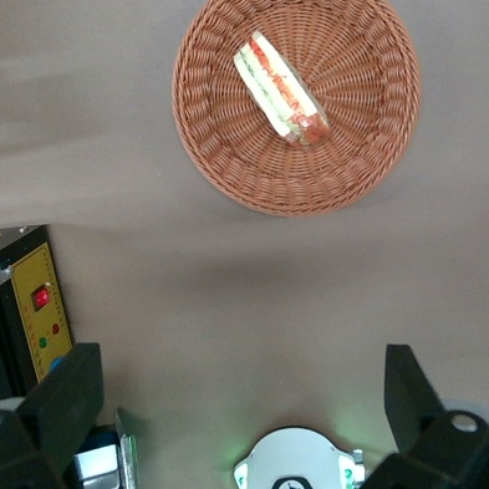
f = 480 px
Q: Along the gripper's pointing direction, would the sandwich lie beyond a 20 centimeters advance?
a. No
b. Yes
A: b.
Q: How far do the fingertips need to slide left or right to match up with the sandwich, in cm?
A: right: 1.1 centimeters
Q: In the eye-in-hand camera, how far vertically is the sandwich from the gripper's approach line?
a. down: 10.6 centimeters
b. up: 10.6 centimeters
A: b.
